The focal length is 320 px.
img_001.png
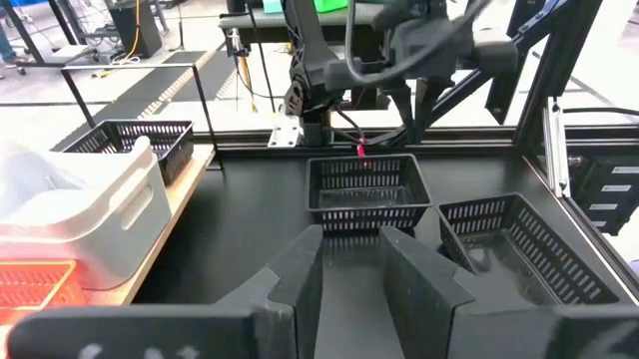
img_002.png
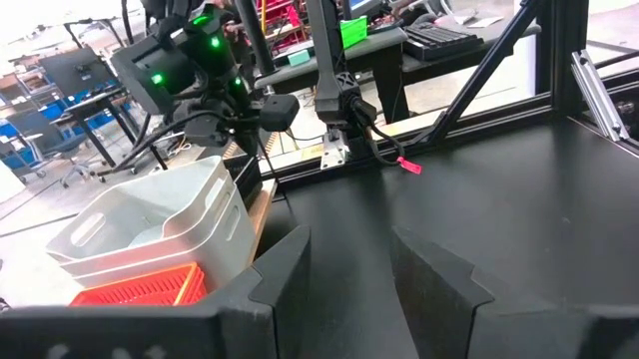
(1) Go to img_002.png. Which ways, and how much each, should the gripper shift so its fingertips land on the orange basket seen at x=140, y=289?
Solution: 20.9 centimetres left, then 17.4 centimetres down, then 19.1 centimetres forward.
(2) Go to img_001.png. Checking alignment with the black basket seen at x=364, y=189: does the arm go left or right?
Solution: Right.
